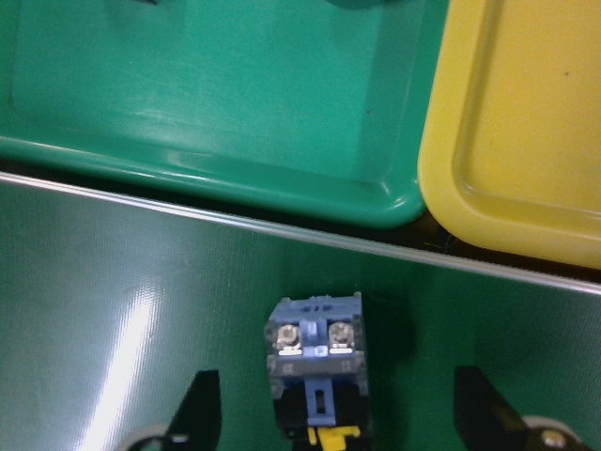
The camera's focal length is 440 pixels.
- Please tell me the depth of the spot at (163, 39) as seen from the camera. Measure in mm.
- 226 mm
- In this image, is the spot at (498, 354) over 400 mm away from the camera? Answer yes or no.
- no
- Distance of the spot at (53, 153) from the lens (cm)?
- 21.1 cm
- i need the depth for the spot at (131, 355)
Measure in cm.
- 17.2 cm
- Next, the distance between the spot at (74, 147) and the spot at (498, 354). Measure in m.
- 0.207 m
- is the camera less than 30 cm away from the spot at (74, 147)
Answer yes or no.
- yes
